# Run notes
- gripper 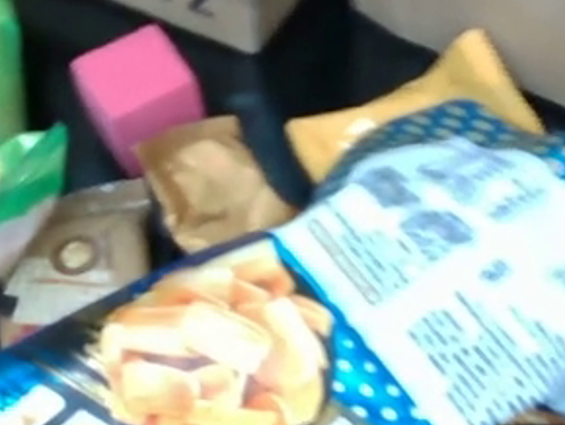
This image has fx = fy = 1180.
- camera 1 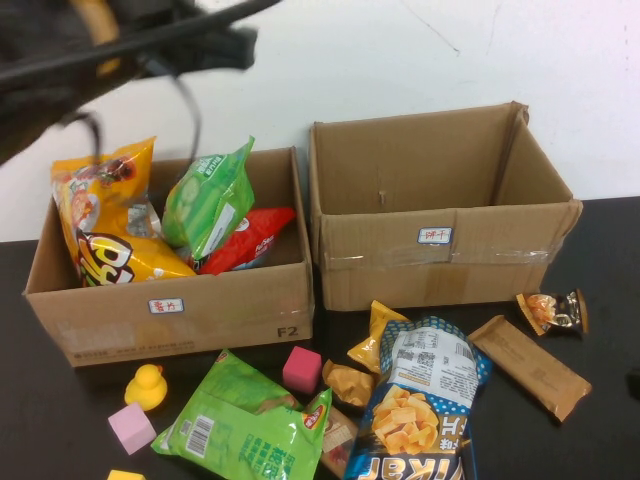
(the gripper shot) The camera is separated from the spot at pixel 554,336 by 35.7 cm.
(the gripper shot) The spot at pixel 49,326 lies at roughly 37.2 cm from the camera.
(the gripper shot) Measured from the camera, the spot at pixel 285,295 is 36.2 cm away.
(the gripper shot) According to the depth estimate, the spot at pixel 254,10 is 48.9 cm from the camera.
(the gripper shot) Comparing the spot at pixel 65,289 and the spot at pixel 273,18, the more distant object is the spot at pixel 273,18.
